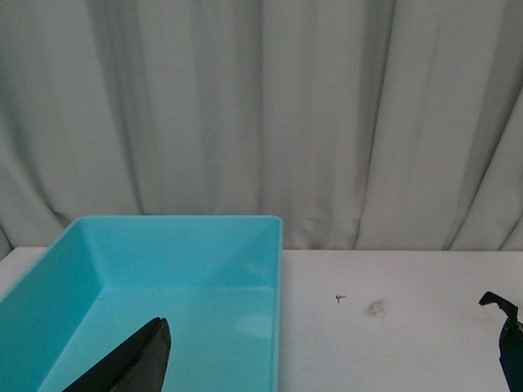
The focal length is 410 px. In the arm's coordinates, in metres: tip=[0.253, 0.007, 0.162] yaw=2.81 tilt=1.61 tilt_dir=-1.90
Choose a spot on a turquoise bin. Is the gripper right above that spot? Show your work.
Turquoise bin: at (203, 272)
Where the gripper would land: below the image
Offset right in the image ≈ -0.114 m
Offset up in the image ≈ 0.352 m
Image right, in the arm's axes = (cos(yaw), sin(yaw)) = (cos(2.81), sin(2.81)) = (-0.946, 0.326)
Image up, in the arm's axes = (-sin(yaw), cos(yaw)) = (-0.326, -0.946)
Move = offset right × image right + offset up × image up = -0.114 × (-0.946, 0.326) + 0.352 × (-0.326, -0.946) = (-0.007, -0.370) m
Target = tip + move = (0.253, 0.007) + (-0.007, -0.370) = (0.246, -0.363) m
Distance to move = √((-0.007)² + (-0.370)²) = 0.370 m
Lined up (within 0.02 m)? 0.370 ≥ 0.02, so no
